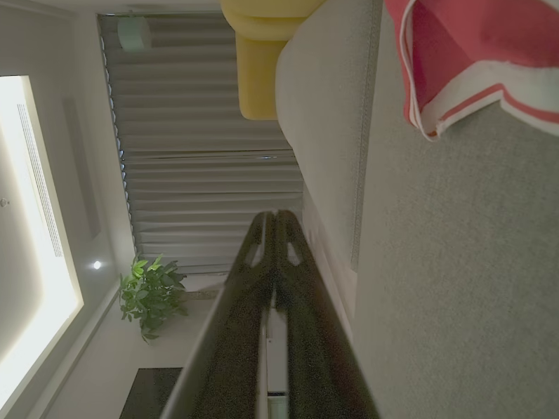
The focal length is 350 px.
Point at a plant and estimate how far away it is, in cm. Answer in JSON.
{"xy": [150, 286], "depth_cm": 345.9}
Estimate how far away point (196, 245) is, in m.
4.140
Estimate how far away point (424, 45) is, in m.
0.179
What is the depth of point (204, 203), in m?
3.962
